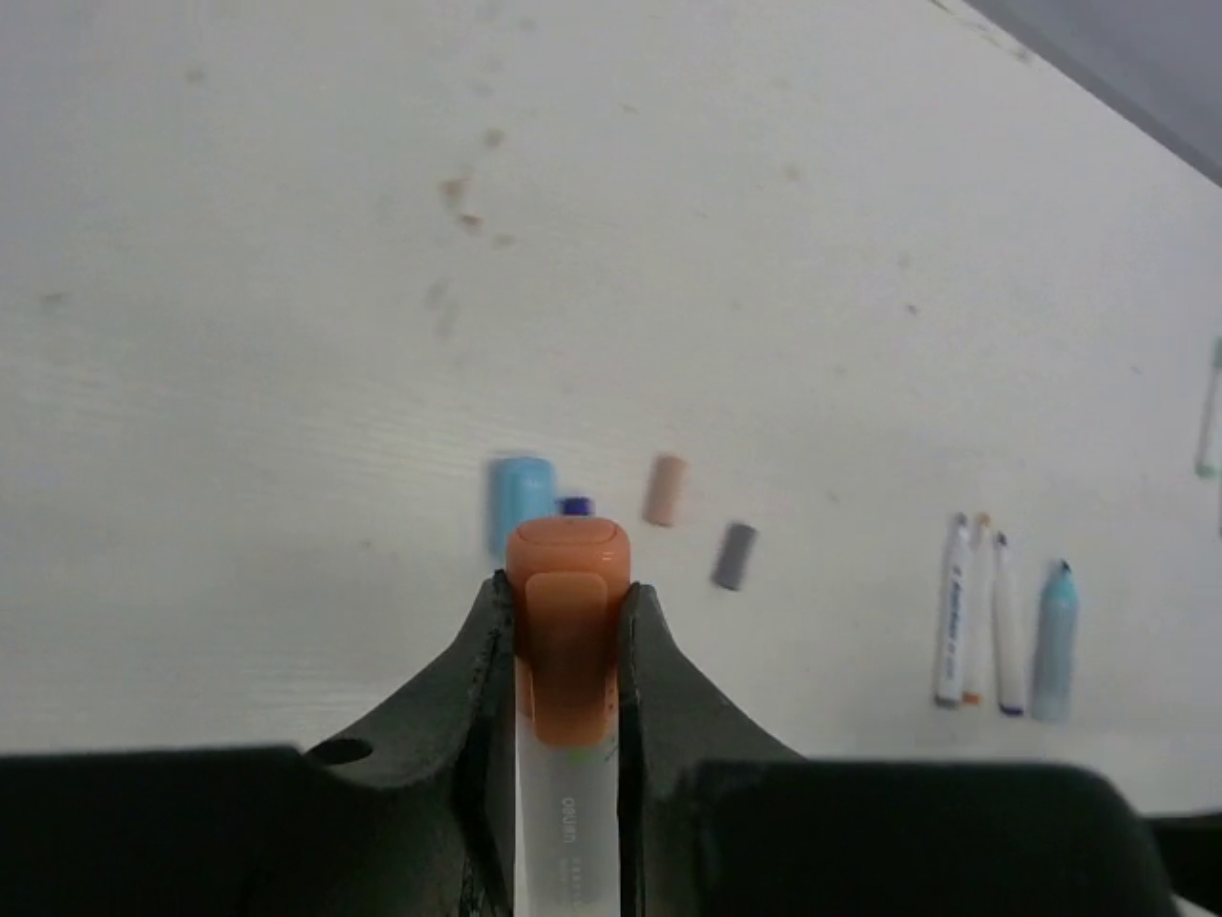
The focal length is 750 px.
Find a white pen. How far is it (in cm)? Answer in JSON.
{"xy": [951, 640], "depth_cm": 42.4}
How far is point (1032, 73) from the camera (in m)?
0.49
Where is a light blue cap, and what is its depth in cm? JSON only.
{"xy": [524, 482], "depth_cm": 28.7}
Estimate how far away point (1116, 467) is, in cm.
52.9
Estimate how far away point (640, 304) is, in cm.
33.4
